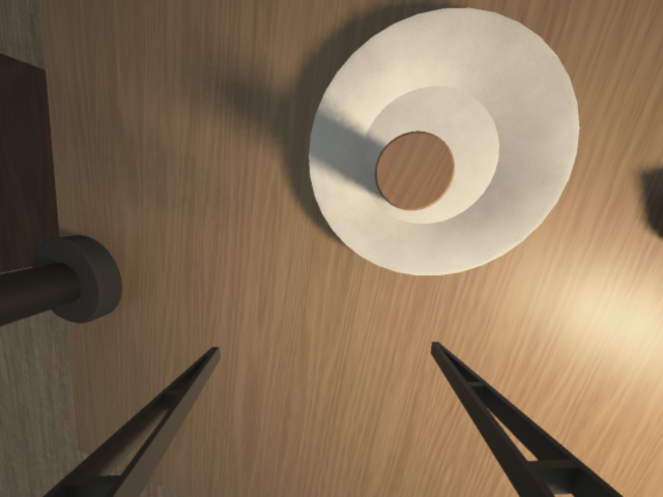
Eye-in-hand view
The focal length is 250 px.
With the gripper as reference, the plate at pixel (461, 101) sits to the right.
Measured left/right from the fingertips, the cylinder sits 1.5 in to the right.
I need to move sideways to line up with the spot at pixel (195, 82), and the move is 4.1 in to the left.
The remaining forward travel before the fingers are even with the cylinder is 0.6 in.
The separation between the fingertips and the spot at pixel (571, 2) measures 9.2 in.
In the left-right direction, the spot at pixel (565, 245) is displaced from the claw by 6.3 in to the right.
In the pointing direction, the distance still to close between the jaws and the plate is 3.3 in.
